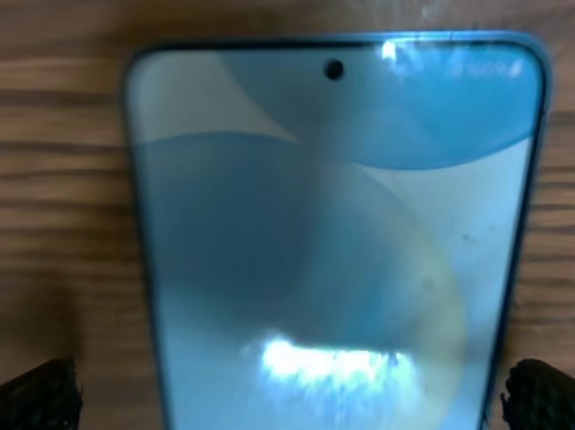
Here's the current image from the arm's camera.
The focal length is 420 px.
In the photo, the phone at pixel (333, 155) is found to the right of the gripper.
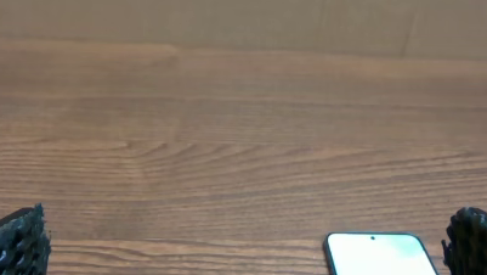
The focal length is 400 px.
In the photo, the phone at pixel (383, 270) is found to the right of the gripper.
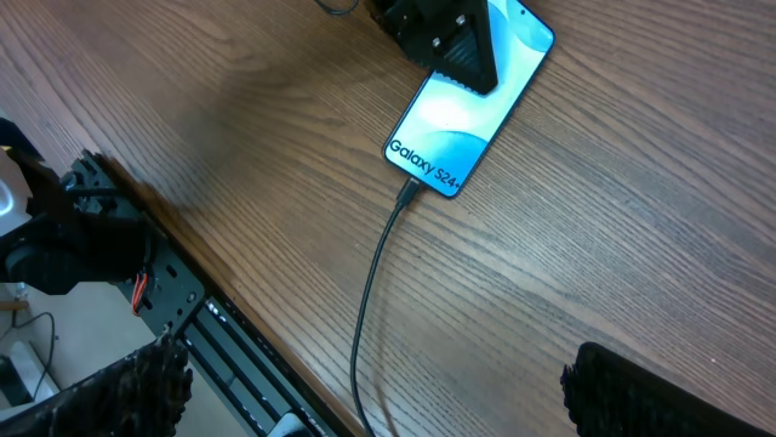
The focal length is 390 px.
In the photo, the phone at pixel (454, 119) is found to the right of the gripper.
